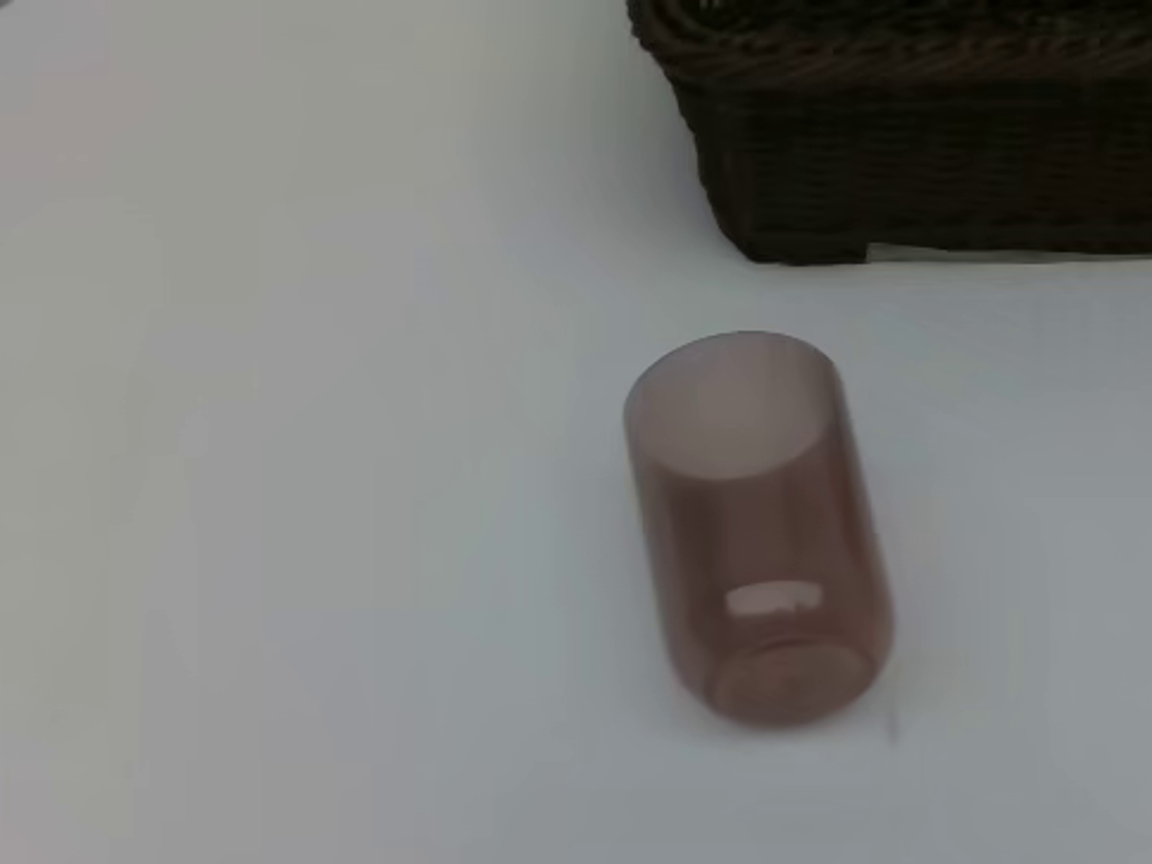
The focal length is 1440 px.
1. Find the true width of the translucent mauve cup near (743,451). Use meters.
Roughly 0.064 meters.
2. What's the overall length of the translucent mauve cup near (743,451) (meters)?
I'd guess 0.118 meters.
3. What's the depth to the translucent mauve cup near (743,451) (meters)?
That's 0.410 meters.
